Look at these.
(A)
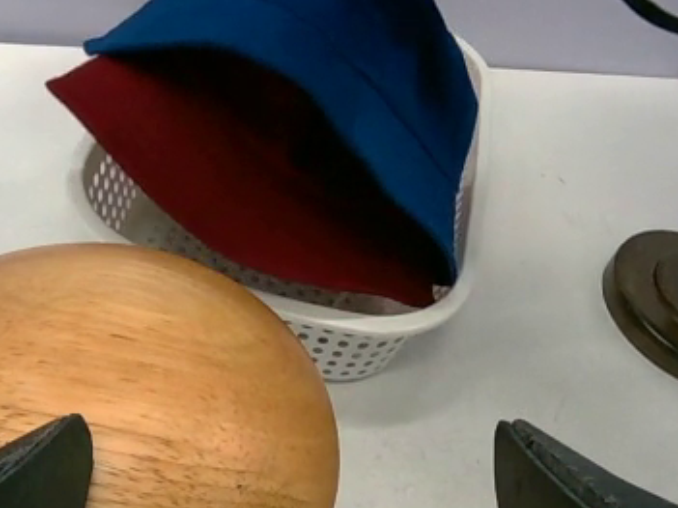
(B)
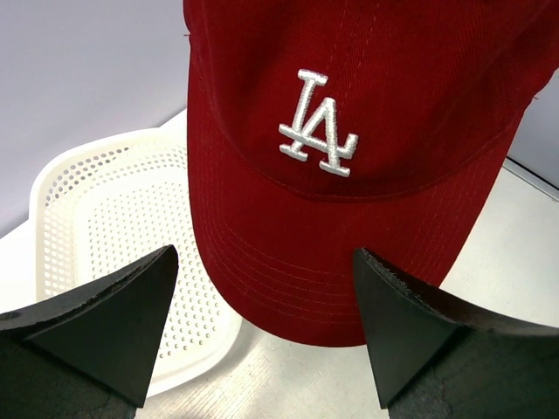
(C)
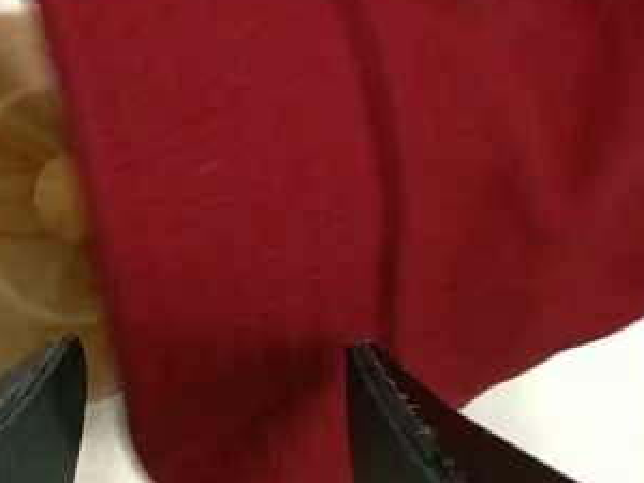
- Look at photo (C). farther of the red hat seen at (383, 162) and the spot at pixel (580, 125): The spot at pixel (580, 125).
